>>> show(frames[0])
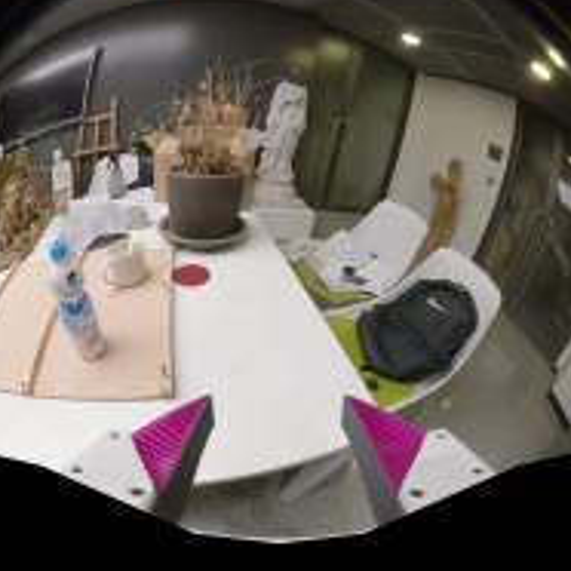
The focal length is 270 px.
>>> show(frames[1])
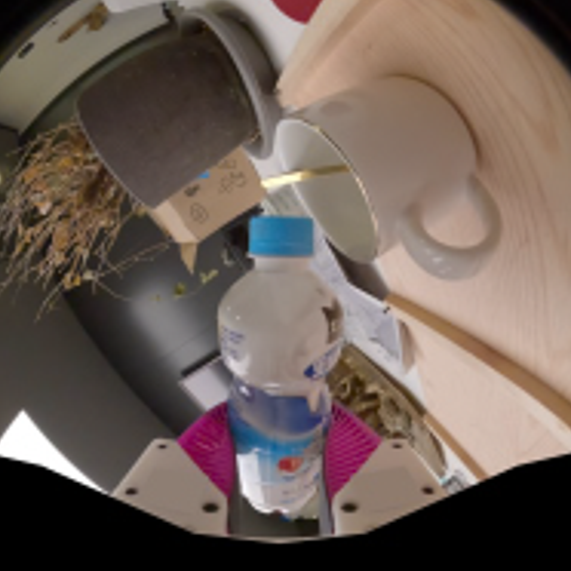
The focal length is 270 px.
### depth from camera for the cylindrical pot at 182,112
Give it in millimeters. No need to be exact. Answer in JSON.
{"result_mm": 216}

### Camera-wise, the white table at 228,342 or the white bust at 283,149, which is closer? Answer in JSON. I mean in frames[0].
{"result": "white table"}

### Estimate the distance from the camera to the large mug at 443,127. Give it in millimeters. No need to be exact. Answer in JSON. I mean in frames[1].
{"result_mm": 87}

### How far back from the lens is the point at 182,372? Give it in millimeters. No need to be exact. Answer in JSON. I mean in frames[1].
{"result_mm": 2480}

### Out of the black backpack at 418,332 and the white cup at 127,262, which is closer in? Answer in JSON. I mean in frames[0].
{"result": "white cup"}

